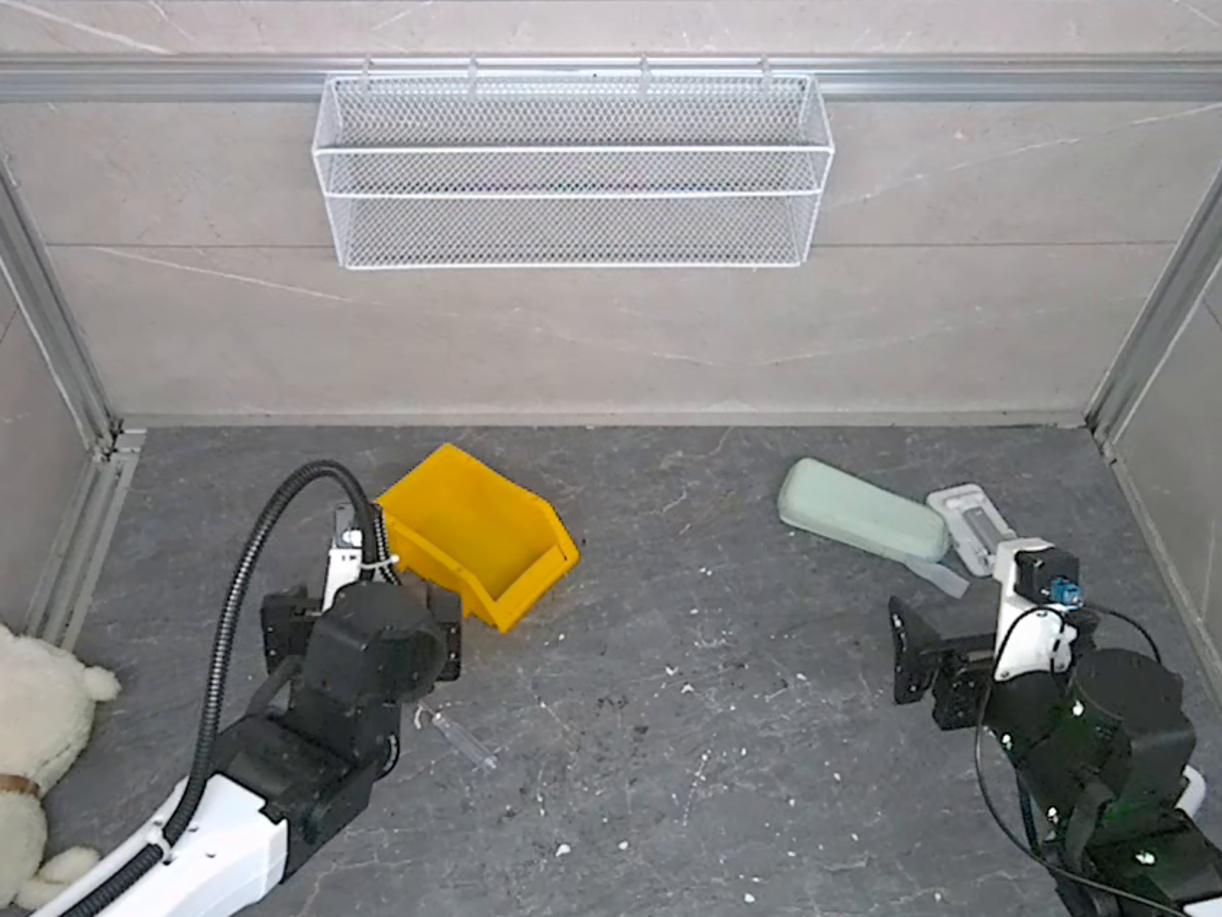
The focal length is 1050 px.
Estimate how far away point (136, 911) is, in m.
0.492
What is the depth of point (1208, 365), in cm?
110.4
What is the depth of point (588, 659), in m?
1.033
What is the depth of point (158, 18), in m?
0.907
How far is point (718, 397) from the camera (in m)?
1.261
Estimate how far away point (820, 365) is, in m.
1.210
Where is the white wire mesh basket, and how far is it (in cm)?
(395, 189), 95.8 cm
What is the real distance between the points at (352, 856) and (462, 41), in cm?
71.5
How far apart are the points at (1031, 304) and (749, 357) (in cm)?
30.9
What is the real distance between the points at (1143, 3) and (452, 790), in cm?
91.0
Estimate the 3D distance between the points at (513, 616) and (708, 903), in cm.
31.9
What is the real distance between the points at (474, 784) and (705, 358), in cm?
55.5
